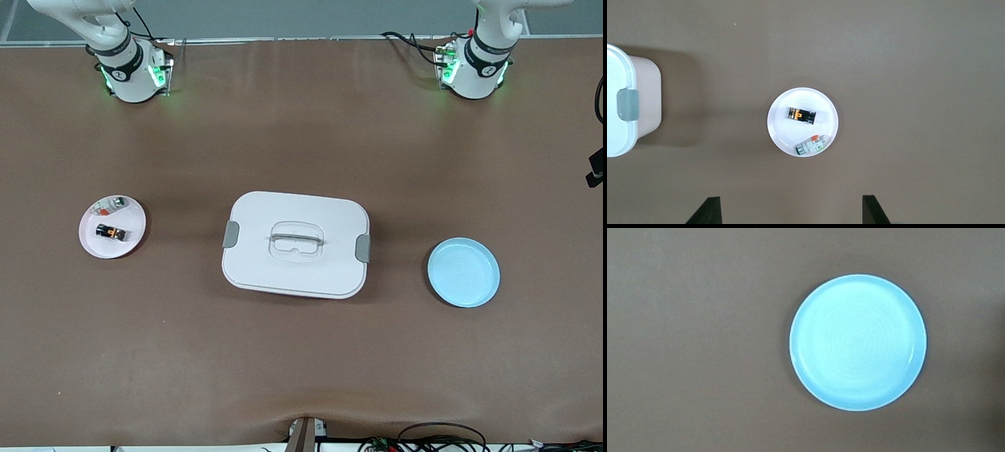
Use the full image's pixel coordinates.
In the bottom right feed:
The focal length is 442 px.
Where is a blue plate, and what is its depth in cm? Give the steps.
Location: (857, 341)
Edge pixels: (789, 343), (927, 343)
Span in pixels = 927 - 789 = 138 px
Actual span ≈ 18.9 cm
Distance from the camera = focal length · actual span / span in pixels = 442 · 18.9 / 138 = 60.5 cm
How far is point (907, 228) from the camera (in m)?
0.61
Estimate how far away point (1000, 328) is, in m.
0.62
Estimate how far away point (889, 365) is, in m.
0.61
